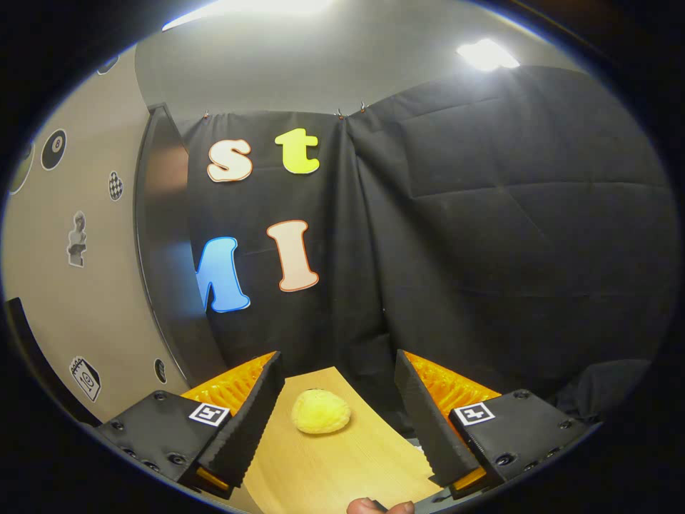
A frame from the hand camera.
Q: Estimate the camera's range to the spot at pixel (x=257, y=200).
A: I'd say 81.0 cm.
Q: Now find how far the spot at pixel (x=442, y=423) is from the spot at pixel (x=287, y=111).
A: ~123.0 cm
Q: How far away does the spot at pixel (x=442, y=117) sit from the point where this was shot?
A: It's 61.4 cm away.
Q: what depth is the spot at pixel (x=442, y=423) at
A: Maybe 5.9 cm.
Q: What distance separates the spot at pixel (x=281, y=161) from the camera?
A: About 85.7 cm.
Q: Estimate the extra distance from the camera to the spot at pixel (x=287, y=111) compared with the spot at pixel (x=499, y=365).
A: The spot at pixel (x=287, y=111) is 31.4 cm farther back.
